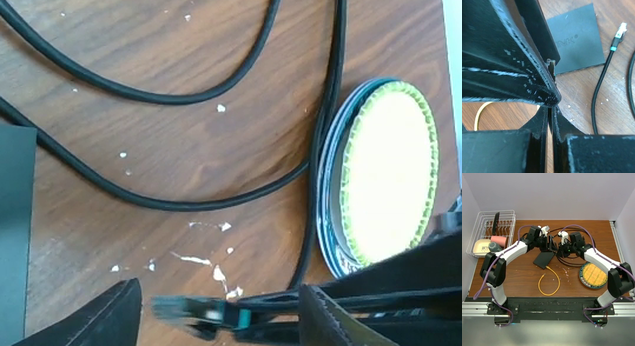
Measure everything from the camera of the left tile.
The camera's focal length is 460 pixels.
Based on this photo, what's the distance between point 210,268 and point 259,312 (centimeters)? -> around 16.1 centimeters
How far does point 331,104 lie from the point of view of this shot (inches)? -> around 15.4 inches
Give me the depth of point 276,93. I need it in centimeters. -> around 35.9 centimeters
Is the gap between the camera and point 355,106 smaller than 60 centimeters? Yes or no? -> yes
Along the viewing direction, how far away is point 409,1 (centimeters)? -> around 49.4 centimeters
